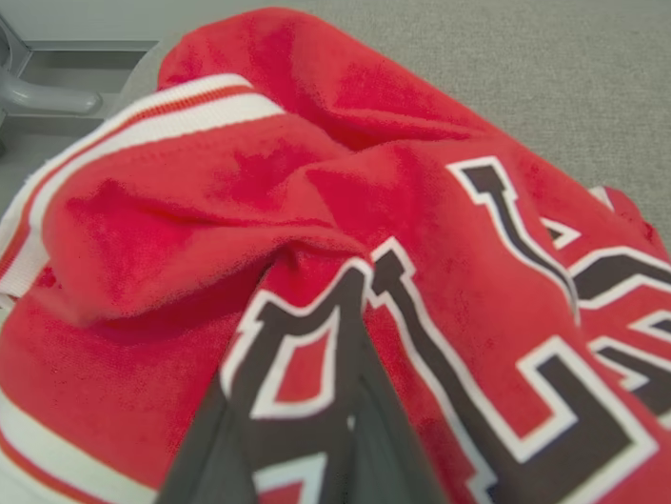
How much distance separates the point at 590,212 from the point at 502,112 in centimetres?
13.0

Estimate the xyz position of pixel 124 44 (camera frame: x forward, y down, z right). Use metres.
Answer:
(0.675, -0.317, -0.321)

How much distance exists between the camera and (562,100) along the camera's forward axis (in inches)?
9.17

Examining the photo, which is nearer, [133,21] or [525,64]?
[525,64]

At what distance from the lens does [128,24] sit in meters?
0.635

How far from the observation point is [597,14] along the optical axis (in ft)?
0.862

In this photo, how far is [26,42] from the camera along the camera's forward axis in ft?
2.245

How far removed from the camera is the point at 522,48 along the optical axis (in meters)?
0.252

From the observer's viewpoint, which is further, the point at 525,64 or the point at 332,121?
the point at 525,64

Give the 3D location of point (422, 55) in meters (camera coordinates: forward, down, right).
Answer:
(0.254, -0.105, 0.046)

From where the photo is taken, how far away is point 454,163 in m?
0.107

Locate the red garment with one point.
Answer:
(211, 210)

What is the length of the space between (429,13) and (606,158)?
0.129 metres

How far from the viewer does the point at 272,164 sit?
106 millimetres

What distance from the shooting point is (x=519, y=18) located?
264 millimetres

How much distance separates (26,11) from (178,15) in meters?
0.243

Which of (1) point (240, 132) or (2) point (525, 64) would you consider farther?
(2) point (525, 64)

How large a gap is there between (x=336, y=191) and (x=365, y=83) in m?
0.042
